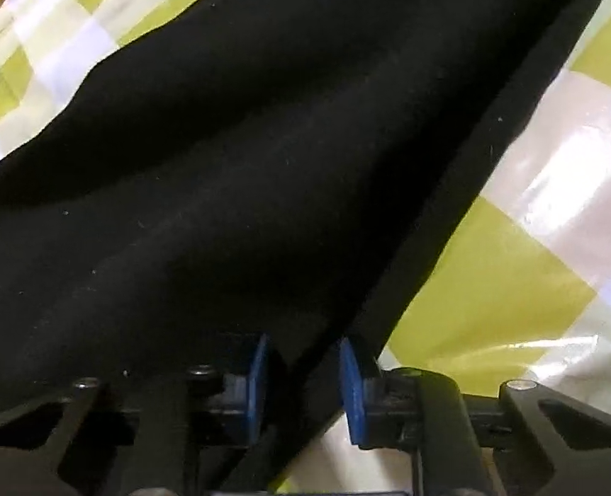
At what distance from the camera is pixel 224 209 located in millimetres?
169

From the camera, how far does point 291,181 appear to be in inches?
6.58

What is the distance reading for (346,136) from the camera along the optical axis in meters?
0.167

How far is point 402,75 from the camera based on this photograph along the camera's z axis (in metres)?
0.169

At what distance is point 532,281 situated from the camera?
0.458 feet

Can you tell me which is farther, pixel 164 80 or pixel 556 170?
pixel 164 80

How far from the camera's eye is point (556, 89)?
15.5 centimetres

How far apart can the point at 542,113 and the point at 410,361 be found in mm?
89

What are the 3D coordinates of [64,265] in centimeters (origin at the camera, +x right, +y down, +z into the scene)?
(-10.1, 0.8, 20.6)

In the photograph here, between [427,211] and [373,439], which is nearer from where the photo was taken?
[373,439]

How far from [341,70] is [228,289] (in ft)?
0.283

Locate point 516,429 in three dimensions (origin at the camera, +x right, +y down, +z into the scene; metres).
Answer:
(0.038, 0.034, 0.087)

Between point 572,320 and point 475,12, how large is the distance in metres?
0.110

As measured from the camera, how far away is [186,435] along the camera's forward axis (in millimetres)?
82

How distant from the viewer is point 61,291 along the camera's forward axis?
0.660ft

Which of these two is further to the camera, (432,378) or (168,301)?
(168,301)

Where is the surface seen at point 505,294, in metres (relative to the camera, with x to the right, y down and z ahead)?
(0.057, 0.014, 0.143)

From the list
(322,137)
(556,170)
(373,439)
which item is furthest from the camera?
(322,137)

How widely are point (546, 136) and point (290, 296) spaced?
0.096 metres

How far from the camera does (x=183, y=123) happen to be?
0.636 ft

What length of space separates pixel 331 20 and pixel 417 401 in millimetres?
141

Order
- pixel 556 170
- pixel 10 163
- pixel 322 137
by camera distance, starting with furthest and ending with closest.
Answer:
pixel 10 163 > pixel 322 137 > pixel 556 170

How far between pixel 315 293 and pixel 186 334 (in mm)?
45
